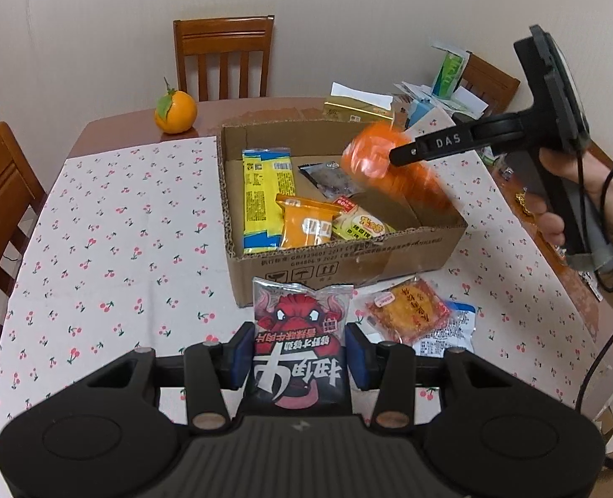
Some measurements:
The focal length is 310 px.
Range to the yellow-and-blue packet located at [265, 200]? [mm] -> 359
what is distance between the orange cake located at [409, 309] and the cardboard box located at [346, 263]
[mm] -> 81
The point at [84, 220] or the cardboard box located at [346, 263]: which one is nearer the camera? -> cardboard box located at [346, 263]
What distance is there between the blue-white packet located at [451, 334] and the yellow-and-blue packet located at [265, 200]? [mm] -> 256
Between the small orange packet located at [307, 223] and the point at [415, 23], which is nearer the lens? -> small orange packet located at [307, 223]
How far into the scene is the blue-white packet located at [451, 334], counting from the camera? [mm] -> 293
Range to the orange cake located at [409, 309]? [mm] -> 294
Next: the point at [173, 181] or the point at [392, 57], which is closer to the camera? -> point at [173, 181]
